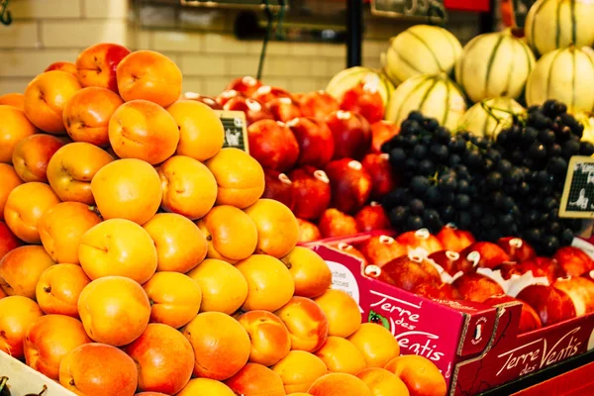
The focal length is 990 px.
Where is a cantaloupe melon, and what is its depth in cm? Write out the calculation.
Pixel: (428, 100)
Opposite edges: (390, 100), (465, 100)
Size in the image = 465 - 390 = 75 px
Physical size ~ 10.9 cm
Distance = focal length * physical size / size in the image = 990 * 10.9 / 75 = 143.9 cm
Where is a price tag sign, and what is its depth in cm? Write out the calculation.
Pixel: (234, 129)
Opposite edges: (227, 110), (247, 152)
Size in the image = sqrt((247 - 227)**2 + (152 - 110)**2) = 47 px
Physical size ~ 5.1 cm
Distance = focal length * physical size / size in the image = 990 * 5.1 / 47 = 107.4 cm
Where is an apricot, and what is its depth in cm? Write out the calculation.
Pixel: (118, 250)
Opposite edges: (79, 246), (155, 256)
Size in the image = sqrt((155 - 79)**2 + (256 - 246)**2) = 77 px
Physical size ~ 6.3 cm
Distance = focal length * physical size / size in the image = 990 * 6.3 / 77 = 81.0 cm
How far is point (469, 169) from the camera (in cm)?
123.8
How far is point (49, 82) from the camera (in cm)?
89.7
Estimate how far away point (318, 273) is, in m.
0.909
